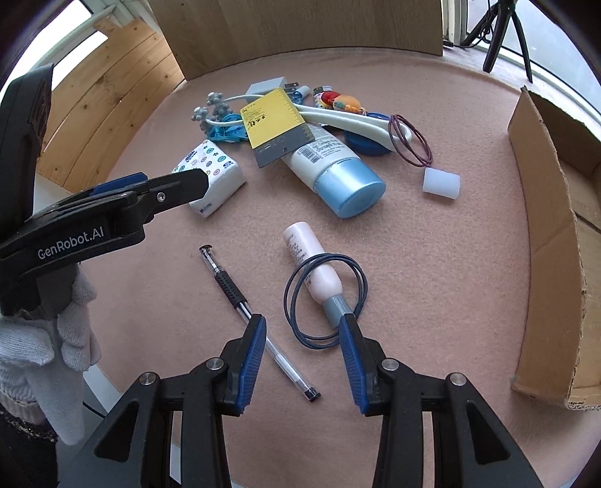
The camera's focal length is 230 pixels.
- The point at x=132, y=288 from the point at x=141, y=293, distance, in mm?
= 20
- Hey, which is nearer the camera, the point at x=132, y=288 or the point at x=202, y=177?
= point at x=202, y=177
- Any idea how far the point at x=202, y=177 is from the point at x=402, y=359, in mm?
= 164
- Depth difference? the point at x=141, y=293 vs. the point at x=402, y=359. Give it in mm.
= 75
- Given 300 mm, is the point at x=296, y=352 nearer the camera than that? Reply YES or NO.
= YES.
- Which has more distance from the camera: the point at x=415, y=94 or the point at x=385, y=360?
= point at x=415, y=94
- what's the real distance the point at x=296, y=352 to the point at x=385, y=360
Give it in mm.
= 78
